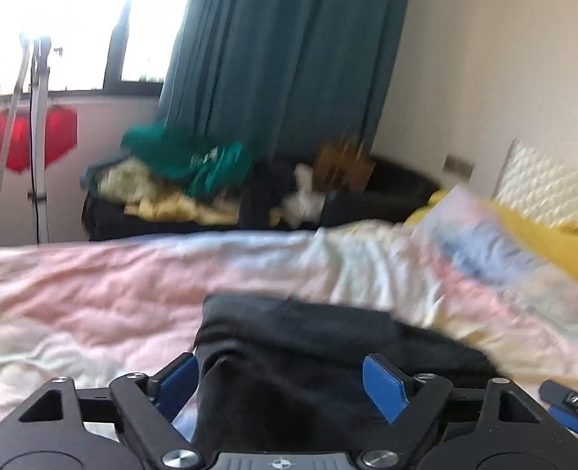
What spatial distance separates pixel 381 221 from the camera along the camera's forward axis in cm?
135.7

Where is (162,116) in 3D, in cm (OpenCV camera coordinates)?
(-59.8, -58.5, 150.5)

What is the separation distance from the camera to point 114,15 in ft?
4.405

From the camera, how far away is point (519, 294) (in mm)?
782

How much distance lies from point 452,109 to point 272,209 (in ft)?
3.748

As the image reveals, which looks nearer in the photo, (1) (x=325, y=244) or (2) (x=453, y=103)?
(1) (x=325, y=244)

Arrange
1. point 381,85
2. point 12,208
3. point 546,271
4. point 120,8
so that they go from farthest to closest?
point 381,85
point 120,8
point 12,208
point 546,271

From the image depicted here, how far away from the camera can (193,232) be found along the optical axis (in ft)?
4.111

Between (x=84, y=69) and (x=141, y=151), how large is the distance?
65.6 centimetres

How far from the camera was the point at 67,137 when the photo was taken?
106.8cm

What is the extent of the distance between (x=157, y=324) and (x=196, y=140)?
4.149ft

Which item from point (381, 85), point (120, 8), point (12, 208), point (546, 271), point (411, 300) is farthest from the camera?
point (381, 85)

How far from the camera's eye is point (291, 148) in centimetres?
188.6

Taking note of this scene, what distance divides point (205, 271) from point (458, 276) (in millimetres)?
646

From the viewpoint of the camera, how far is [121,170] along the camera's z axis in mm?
1316

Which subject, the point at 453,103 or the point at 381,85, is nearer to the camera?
the point at 453,103

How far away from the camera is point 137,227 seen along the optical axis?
1.180 meters

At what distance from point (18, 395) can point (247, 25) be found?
1734 mm

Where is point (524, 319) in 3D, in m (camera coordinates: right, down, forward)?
(0.586, 0.189, 0.683)

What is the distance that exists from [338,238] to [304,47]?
1.327 meters

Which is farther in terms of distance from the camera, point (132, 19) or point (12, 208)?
point (132, 19)

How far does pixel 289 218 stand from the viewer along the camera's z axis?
1373mm

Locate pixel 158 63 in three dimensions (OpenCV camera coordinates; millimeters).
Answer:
(-678, -931, 1561)
